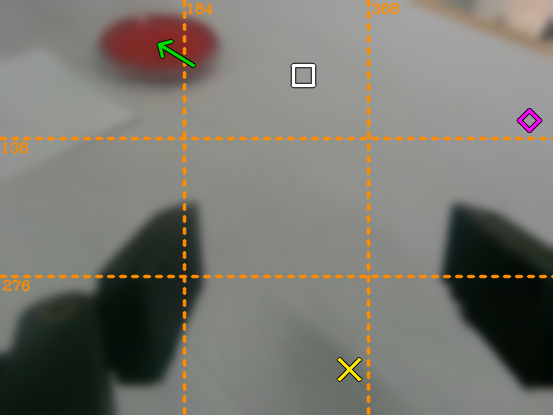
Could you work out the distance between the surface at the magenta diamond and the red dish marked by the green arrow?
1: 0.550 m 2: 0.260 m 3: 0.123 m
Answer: 2
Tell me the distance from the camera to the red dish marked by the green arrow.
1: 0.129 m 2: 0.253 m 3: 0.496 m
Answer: 2
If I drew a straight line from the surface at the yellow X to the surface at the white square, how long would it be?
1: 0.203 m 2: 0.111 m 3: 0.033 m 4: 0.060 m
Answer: 1
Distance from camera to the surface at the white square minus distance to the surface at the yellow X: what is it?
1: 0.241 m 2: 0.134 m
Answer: 2
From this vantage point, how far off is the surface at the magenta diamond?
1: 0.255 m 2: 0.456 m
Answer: 1
